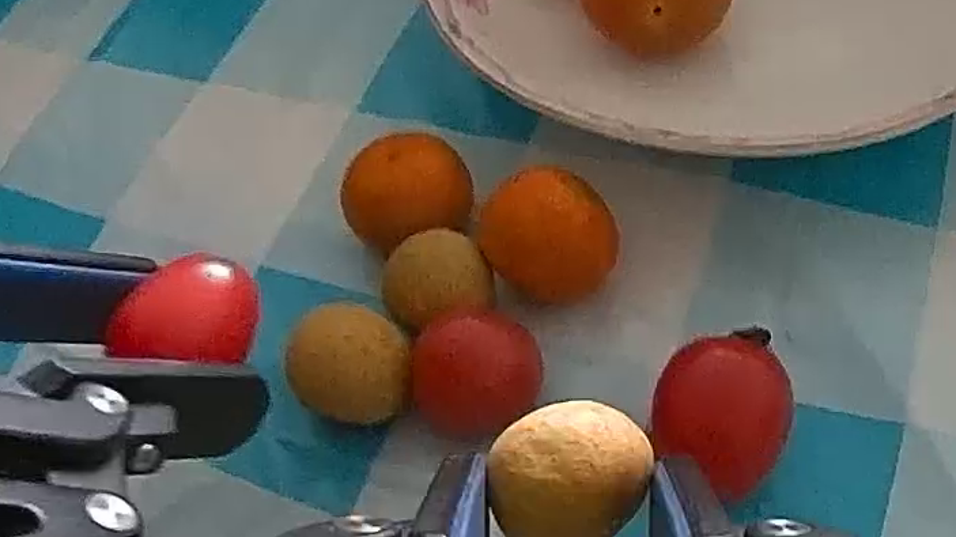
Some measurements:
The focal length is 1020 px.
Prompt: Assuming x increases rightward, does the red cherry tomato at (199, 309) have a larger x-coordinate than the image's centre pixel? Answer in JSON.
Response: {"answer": "no"}

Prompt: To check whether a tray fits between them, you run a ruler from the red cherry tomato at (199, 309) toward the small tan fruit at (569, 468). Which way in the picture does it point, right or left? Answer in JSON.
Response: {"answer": "right"}

